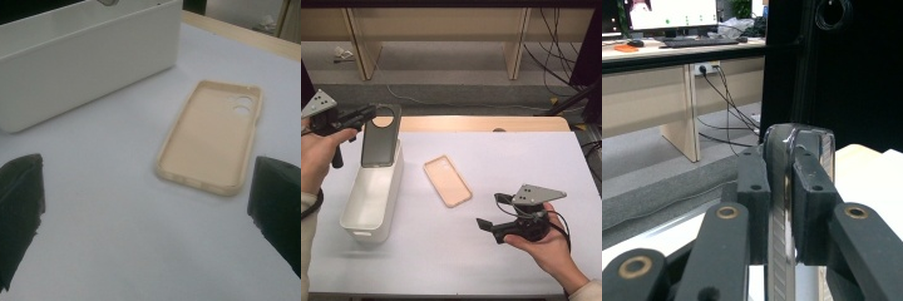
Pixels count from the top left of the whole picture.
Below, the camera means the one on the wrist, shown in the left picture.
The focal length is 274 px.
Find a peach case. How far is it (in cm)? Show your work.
Position in the image: (211, 134)
Opposite edges: (173, 125), (253, 144)
Size in the image = sqrt((253 - 173)^2 + (144 - 125)^2) = 82 px
Real size: about 8.4 cm
Distance from the camera = focal length * real size / size in the image = 274 * 8.4 / 82 = 28.1 cm
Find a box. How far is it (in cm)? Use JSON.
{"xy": [69, 59], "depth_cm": 30.4}
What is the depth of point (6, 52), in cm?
35.1
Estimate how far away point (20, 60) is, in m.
0.277
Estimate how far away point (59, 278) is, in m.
0.202
